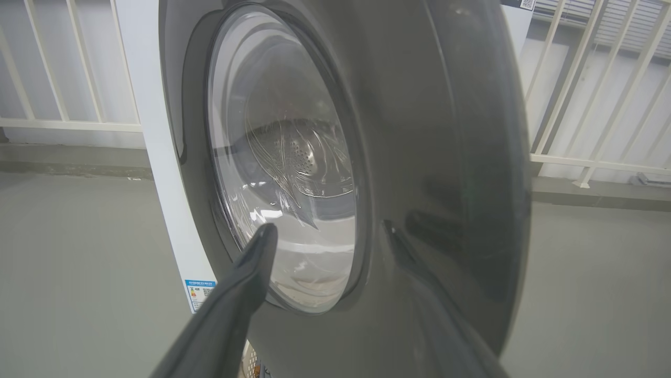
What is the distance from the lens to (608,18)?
95.9 centimetres

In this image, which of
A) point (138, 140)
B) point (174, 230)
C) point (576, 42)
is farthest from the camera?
point (138, 140)

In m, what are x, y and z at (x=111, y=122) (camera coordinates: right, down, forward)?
(-1.038, -0.278, 1.180)

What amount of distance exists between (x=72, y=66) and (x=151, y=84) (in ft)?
3.786

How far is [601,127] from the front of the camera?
1188mm

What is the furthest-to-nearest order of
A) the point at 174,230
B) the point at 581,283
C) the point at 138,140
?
the point at 138,140
the point at 581,283
the point at 174,230

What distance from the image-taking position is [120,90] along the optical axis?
1113 millimetres

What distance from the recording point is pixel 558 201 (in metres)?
1.250

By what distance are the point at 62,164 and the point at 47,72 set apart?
405 mm

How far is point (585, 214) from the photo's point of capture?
1179 mm

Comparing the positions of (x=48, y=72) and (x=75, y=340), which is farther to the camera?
(x=48, y=72)

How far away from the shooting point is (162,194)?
0.457m

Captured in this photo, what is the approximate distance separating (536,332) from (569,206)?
0.919 meters

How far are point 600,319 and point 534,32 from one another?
105.2 centimetres

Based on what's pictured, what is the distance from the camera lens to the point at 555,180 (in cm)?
133.9

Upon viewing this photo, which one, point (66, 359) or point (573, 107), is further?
point (573, 107)

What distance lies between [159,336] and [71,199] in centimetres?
85.8

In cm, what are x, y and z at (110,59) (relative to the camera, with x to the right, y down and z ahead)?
(-93.9, -51.5, 105.0)

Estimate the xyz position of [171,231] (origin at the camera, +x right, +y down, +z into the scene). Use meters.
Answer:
(-0.315, 0.095, 0.499)

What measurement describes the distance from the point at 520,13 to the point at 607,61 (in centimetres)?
118.7

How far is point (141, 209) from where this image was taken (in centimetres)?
101.6

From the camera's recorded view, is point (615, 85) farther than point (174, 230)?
Yes

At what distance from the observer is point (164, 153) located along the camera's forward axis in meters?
0.416
